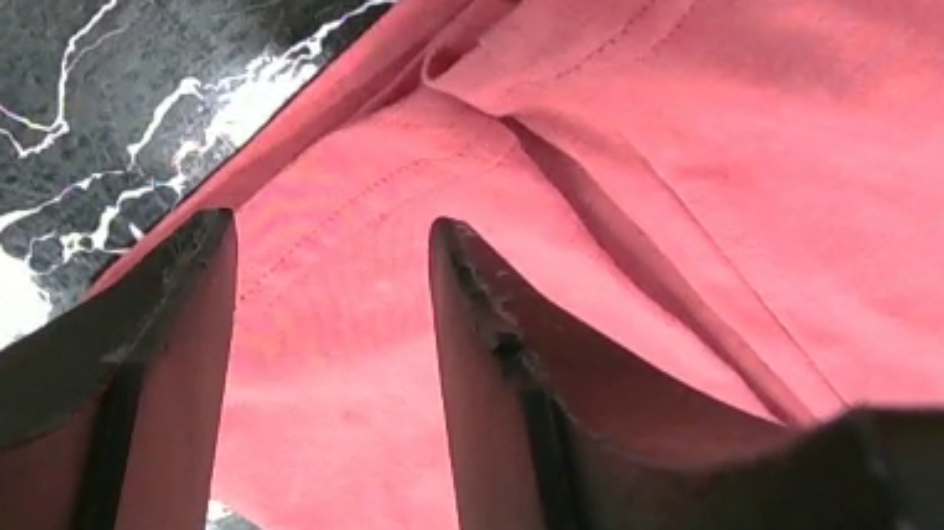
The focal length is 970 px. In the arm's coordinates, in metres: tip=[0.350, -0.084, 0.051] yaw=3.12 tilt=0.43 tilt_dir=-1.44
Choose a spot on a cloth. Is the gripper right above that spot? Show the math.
Cloth: pixel (771, 82)
Where the gripper would land: (346, 145)
Error right in the image ≈ 0.074 m
Error up in the image ≈ 0.019 m
Image right, in the arm's axes = (cos(yaw), sin(yaw)) = (cos(3.12), sin(3.12)) = (-1.000, 0.022)
Image up, in the arm's axes = (-sin(yaw), cos(yaw)) = (-0.022, -1.000)
Move = error right × image right + error up × image up = 0.074 × (-1.000, 0.022) + 0.019 × (-0.022, -1.000) = (-0.074, -0.017) m
New position = tip + move = (0.350, -0.084) + (-0.074, -0.017) = (0.276, -0.101) m
Distance to move = √((-0.074)² + (-0.017)²) = 0.076 m
Lined up (within 0.02 m)? 0.076 ≥ 0.02, so no
